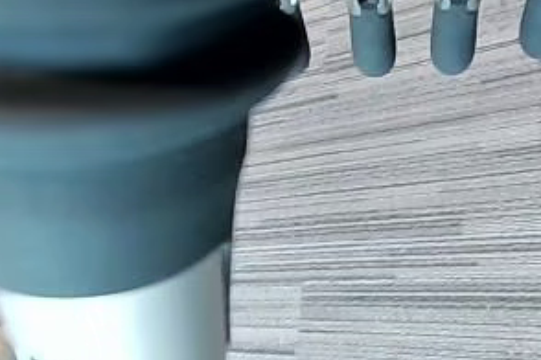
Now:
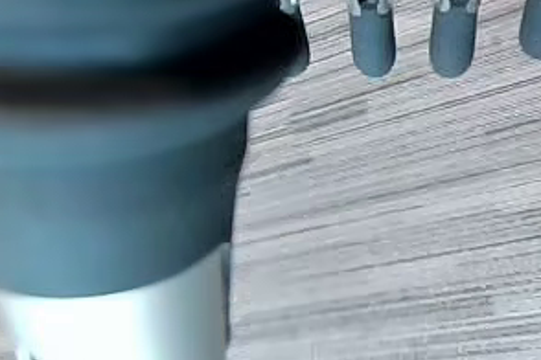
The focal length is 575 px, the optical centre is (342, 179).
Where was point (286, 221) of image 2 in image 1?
[307, 144]
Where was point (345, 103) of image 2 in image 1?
hidden
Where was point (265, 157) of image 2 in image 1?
[298, 90]
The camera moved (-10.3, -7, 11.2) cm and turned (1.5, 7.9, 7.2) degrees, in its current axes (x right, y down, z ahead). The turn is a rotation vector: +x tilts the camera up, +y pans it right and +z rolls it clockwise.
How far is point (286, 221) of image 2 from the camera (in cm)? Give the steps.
In image 1: (307, 144)
Lens distortion: small
With the camera's turn undone = (307, 144) rotated by (-1.5, -7.9, -7.2) degrees = (223, 168)
Shift in x = 223 − 286 = -63 px
Pixels from centre = 223 − 342 = -119 px
Depth = (focal length × move right − pixels from centre × move ahead) / shift = (575 × (-10.3) − (-119) × 11.2) / (-63) = (-5922.5 − (-1332.8)) / (-63) = -4589.7 / (-63) = 72.9 cm
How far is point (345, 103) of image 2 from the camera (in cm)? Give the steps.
In image 1: hidden, so can't triangulate
Estimated depth ≈ 73.2 cm
